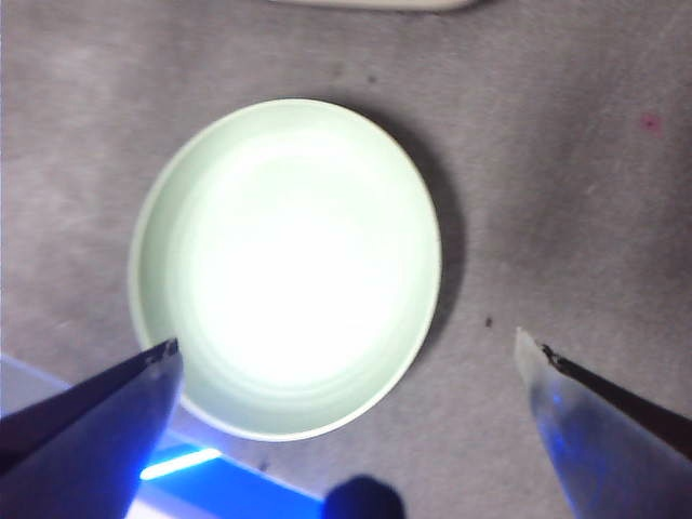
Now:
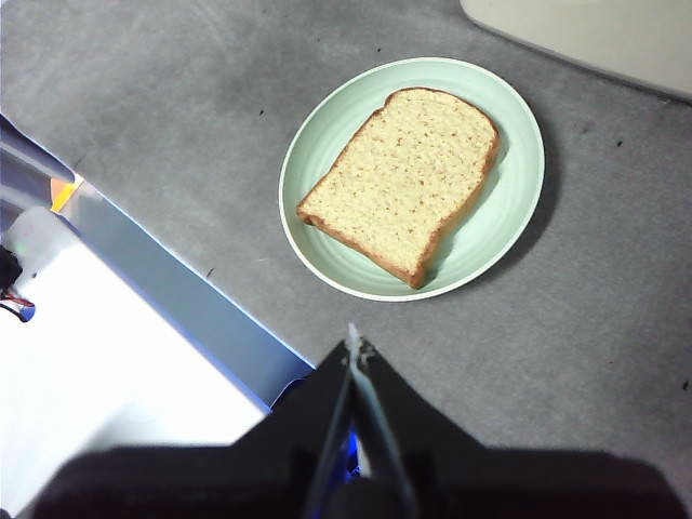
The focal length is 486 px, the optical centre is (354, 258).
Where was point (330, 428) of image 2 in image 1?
on the gripper
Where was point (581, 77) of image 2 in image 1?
[318, 14]
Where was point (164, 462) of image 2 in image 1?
on the gripper
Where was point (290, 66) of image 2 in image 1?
[35, 94]
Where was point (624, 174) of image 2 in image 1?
[384, 112]
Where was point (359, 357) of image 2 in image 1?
on the gripper
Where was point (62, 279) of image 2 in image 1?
out of view
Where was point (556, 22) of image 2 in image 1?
out of view
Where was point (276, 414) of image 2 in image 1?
on the gripper
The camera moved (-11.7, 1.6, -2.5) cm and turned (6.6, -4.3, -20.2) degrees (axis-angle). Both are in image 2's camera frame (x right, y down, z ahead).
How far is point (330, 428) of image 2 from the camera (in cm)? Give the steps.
Same point in image 1: it moves with the camera, so can't triangulate
Depth ≈ 8.7 cm
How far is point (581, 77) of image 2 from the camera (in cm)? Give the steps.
Same point in image 1: (318, 14)
Lens distortion: small
Corrected for the turn = (318, 14) rotated by (-6.6, 4.3, 20.2) degrees = (428, 87)
Disparity in x = 428 - 581 = -153 px
Pixels from centre = 428 - 354 = 74 px
Depth = (focal length · move right - pixels from centre · move ahead) / disparity = (486 · (-11.7) - 74 · (-2.5)) / (-153) = (-5686.2 - (-185)) / (-153) = -5501.2 / (-153) = 36.0 cm
